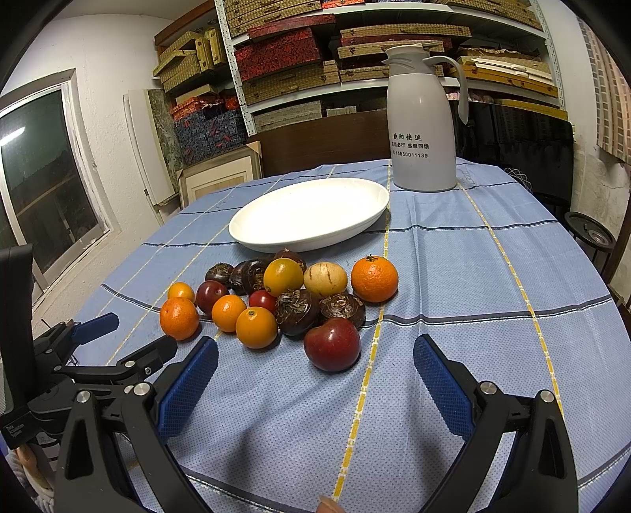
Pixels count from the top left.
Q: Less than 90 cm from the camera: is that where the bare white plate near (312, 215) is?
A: yes
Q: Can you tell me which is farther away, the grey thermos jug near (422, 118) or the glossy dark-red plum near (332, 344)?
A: The grey thermos jug, it's more distant.
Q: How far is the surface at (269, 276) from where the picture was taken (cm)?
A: Close to 21.8 cm.
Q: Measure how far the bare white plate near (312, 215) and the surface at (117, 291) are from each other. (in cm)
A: My estimate is 41.3 cm.
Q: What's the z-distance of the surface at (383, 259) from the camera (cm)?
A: About 22.0 cm.
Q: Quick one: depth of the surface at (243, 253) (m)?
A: Close to 0.355 m.
